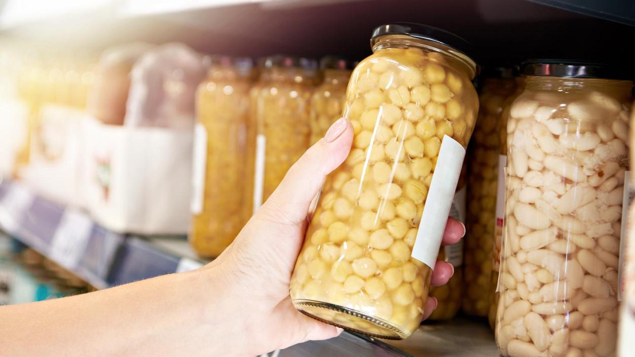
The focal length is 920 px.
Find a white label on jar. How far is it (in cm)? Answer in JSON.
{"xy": [438, 201], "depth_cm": 55.1}
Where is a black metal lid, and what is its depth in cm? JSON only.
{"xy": [574, 68], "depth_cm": 54.2}
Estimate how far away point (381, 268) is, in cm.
53.6
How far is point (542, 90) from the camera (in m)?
0.56
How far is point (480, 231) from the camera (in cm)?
67.2
